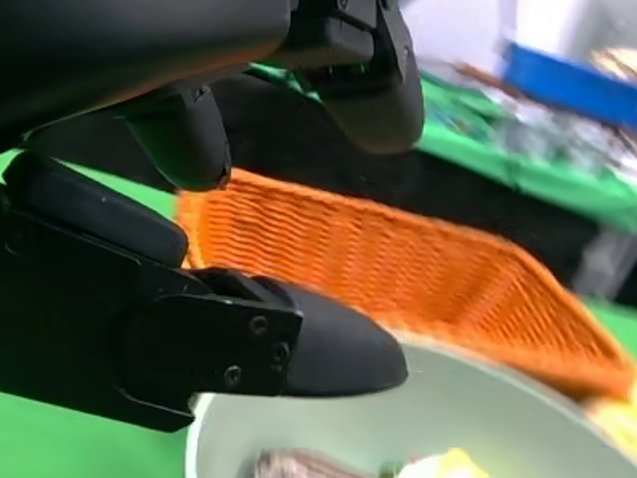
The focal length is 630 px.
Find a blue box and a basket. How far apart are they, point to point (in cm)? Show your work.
Blue box: at (573, 87), depth ≈ 107.6 cm
Basket: at (434, 279), depth ≈ 50.6 cm
Offset in the image plane ≈ 45.2 cm
Depth offset = 107.6 − 50.6 = 57.0 cm
Straight-line distance = √(offset in the image plane² + depth offset²) = √(45.2² + 57.0²) = 72.7 cm
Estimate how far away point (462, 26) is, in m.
2.089
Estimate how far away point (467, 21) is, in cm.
208.1
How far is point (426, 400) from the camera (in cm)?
30.2
